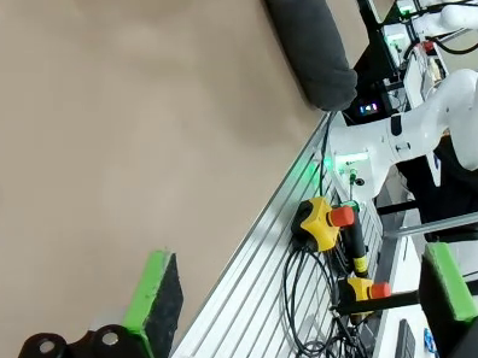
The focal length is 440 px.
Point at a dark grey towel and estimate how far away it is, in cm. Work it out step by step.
Pixel: (296, 3)
Edges: (285, 51), (337, 31)
Span in the image = sqrt((337 - 285)^2 + (51 - 31)^2) = 56 px
Actual span: about 7.8 cm
Distance = focal length * actual span / span in the image = 440 * 7.8 / 56 = 61.3 cm
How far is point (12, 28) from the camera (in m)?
0.240
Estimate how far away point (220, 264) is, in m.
0.371
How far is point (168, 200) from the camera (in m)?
0.338
